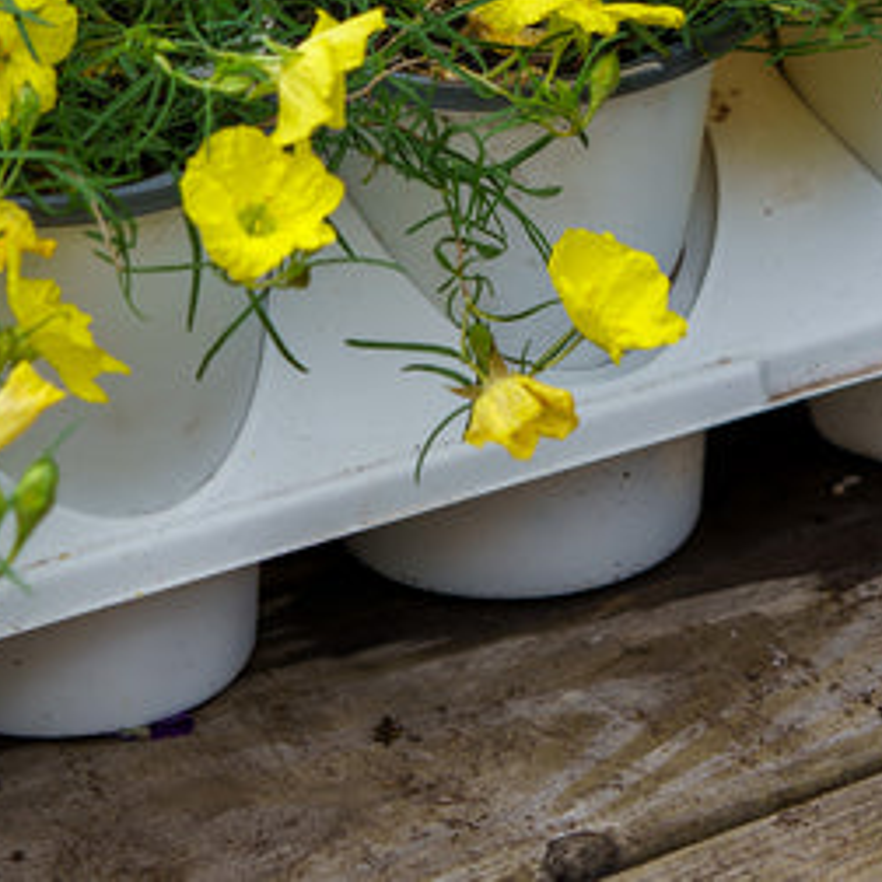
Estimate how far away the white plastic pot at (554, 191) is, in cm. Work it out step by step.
Opposite edges: (343, 174), (702, 174)
Actual span ~ 6.8 cm
Span in the image = 702 - 343 = 359 px
Focal length ~ 6470 px
Distance from the camera = focal length * actual span / span in the image = 6470 * 6.8 / 359 = 122.6 cm
